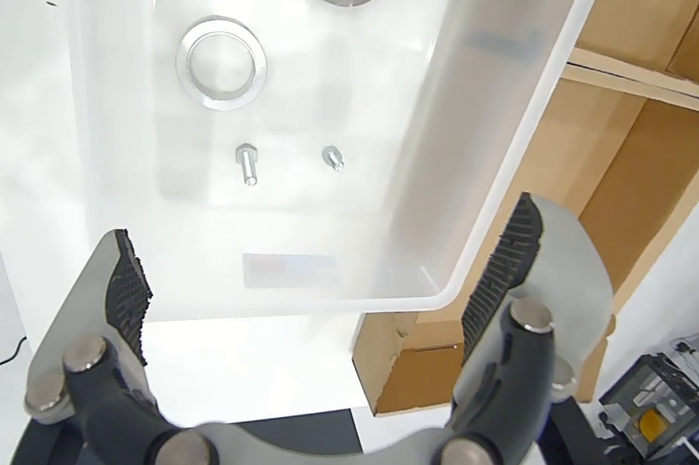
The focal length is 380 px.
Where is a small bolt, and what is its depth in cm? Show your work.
Location: (244, 153)
Endpoints: (246, 143), (246, 184)
Size in the image = 184 - 143 = 41 px
Physical size ~ 2.7 cm
Distance = focal length * physical size / size in the image = 380 * 2.7 / 41 = 25.0 cm
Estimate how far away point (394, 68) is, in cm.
24.7
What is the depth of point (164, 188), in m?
0.26
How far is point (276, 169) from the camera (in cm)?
26.6
